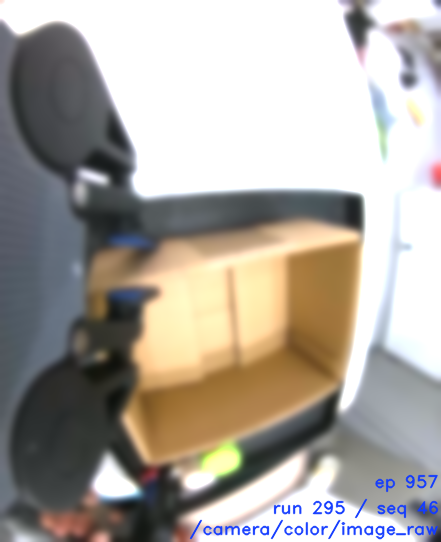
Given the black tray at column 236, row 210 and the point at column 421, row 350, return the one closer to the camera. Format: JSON {"value": "black tray at column 236, row 210"}
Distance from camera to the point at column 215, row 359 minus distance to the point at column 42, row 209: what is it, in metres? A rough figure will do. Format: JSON {"value_m": 0.21}
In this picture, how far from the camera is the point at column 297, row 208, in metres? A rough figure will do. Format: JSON {"value_m": 0.26}
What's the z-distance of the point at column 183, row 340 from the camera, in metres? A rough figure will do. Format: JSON {"value_m": 0.24}
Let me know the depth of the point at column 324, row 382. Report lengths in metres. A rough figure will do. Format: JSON {"value_m": 0.22}
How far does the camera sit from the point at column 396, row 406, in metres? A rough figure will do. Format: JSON {"value_m": 0.84}
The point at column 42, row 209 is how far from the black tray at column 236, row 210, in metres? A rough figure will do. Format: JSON {"value_m": 0.21}
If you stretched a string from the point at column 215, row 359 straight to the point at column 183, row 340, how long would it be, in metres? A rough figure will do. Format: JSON {"value_m": 0.05}
